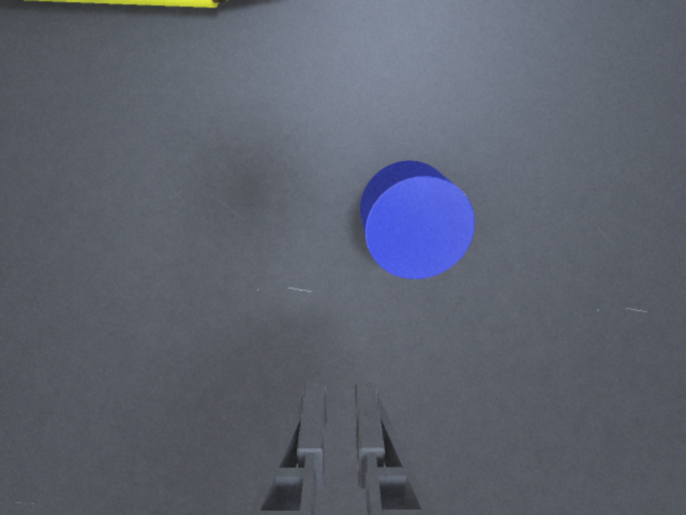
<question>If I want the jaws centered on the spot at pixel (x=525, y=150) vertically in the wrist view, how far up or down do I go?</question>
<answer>6.2 centimeters up</answer>
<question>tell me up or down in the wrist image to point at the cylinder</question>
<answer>up</answer>
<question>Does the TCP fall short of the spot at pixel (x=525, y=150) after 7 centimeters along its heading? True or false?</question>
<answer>true</answer>
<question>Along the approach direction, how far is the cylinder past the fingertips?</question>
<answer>around 5.4 centimeters</answer>
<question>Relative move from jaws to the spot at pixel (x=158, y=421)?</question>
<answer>11.3 centimeters left; 10.1 centimeters down; 9.1 centimeters forward</answer>
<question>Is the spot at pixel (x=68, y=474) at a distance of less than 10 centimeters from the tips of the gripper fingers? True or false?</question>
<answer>false</answer>
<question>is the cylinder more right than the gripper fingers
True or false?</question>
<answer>true</answer>
